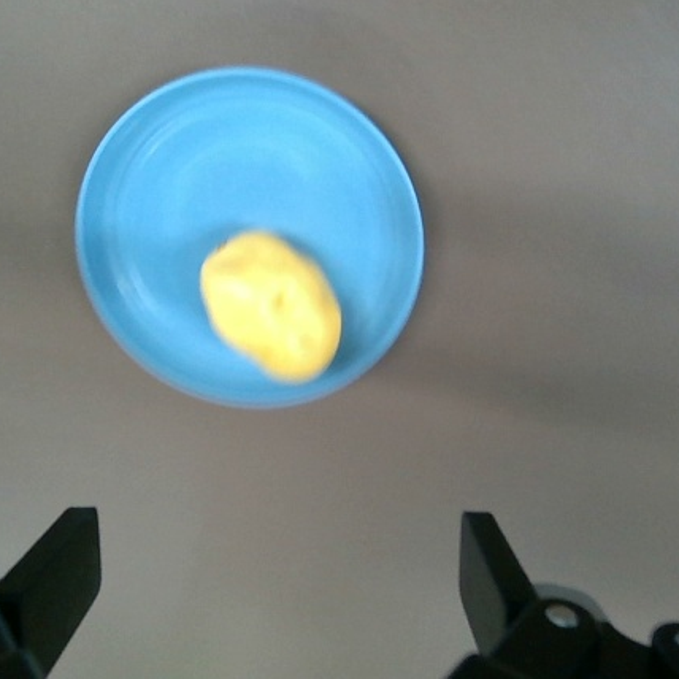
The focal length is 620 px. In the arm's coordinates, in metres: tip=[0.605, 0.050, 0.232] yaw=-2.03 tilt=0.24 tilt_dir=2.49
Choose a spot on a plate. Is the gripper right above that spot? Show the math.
Plate: pixel (232, 151)
Where the gripper would land: (317, 291)
Gap right in the image ≈ -0.049 m
Gap up in the image ≈ 0.073 m
Image right, in the arm's axes = (cos(yaw), sin(yaw)) = (cos(-2.03), sin(-2.03)) = (-0.443, -0.896)
Image up, in the arm's axes = (-sin(yaw), cos(yaw)) = (0.896, -0.443)
Move = gap right × image right + gap up × image up = -0.049 × (-0.443, -0.896) + 0.073 × (0.896, -0.443) = (0.087, 0.012) m
Target = tip + move = (0.605, 0.050) + (0.087, 0.012) = (0.692, 0.062) m
Distance to move = √(0.087² + 0.012²) = 0.088 m
Lined up (within 0.02 m)? 0.088 ≥ 0.02, so no
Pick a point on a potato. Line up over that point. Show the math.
Potato: pixel (270, 302)
Where the gripper would land: (317, 291)
Gap right in the image ≈ -0.025 m
Gap up in the image ≈ -0.002 m
Image right, in the arm's axes = (cos(yaw), sin(yaw)) = (cos(-2.03), sin(-2.03)) = (-0.443, -0.896)
Image up, in the arm's axes = (-sin(yaw), cos(yaw)) = (0.896, -0.443)
Move = gap right × image right + gap up × image up = -0.025 × (-0.443, -0.896) + (-0.002) × (0.896, -0.443) = (0.009, 0.023) m
Target = tip + move = (0.605, 0.050) + (0.009, 0.023) = (0.614, 0.073) m
Distance to move = √(0.009² + 0.023²) = 0.025 m
Already lined up (within 0.02 m)? 0.025 ≥ 0.02, so no
